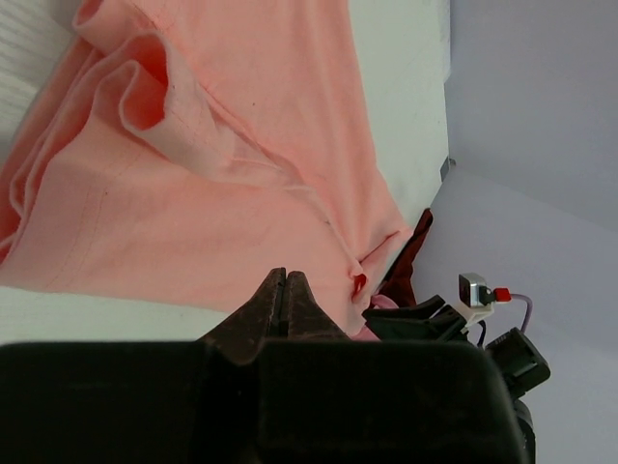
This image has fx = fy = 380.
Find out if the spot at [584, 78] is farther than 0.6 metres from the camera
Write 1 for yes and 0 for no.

0

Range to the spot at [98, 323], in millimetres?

192 millimetres

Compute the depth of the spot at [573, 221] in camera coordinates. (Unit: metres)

0.81 metres

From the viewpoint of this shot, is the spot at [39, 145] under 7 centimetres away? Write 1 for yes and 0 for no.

0

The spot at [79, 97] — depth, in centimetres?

13 centimetres

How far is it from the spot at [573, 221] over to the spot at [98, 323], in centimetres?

93 centimetres

